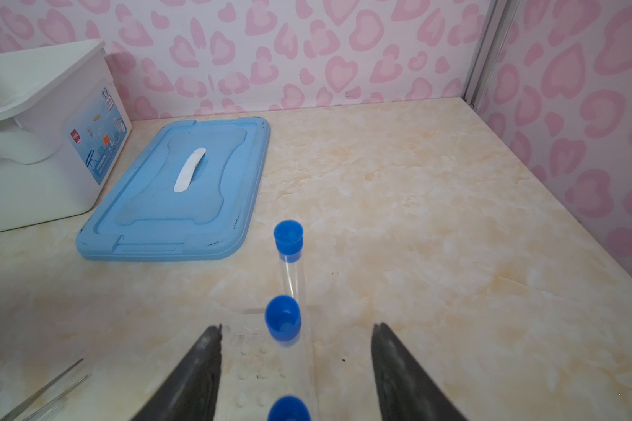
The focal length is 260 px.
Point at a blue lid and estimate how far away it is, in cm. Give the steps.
Position in the image: (283, 319)
Opposite edges: (265, 321), (300, 315)
Apparent size = √((300 - 265)² + (321 - 315)²) = 36 px
Actual size ≈ 1.5 cm
Distance from the camera = focal length · actual size / apparent size = 260 · 1.5 / 36 = 10.8 cm
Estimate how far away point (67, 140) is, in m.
0.375
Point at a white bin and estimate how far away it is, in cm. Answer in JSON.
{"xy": [30, 127], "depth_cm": 31.5}
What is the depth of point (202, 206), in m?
0.379
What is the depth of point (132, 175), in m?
0.443
